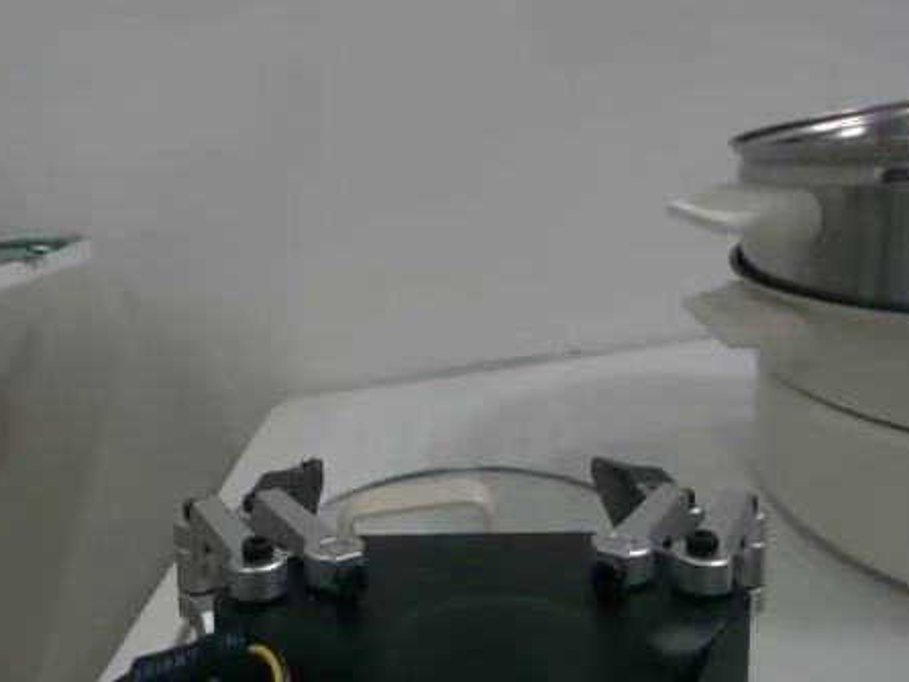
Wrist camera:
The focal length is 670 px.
length the handle at column 769, row 214 please
No need to be exact. Spell it out. -> seventy-seven millimetres
